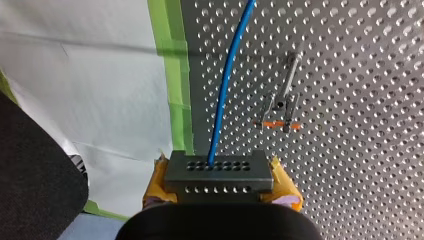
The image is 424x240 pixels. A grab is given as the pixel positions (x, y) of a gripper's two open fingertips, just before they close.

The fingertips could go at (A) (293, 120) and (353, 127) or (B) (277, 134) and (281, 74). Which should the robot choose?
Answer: B

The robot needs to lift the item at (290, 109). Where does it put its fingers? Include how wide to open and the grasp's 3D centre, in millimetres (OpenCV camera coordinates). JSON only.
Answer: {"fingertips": [[256, 101], [305, 110]], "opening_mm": 53, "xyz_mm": [73, -25, 329]}

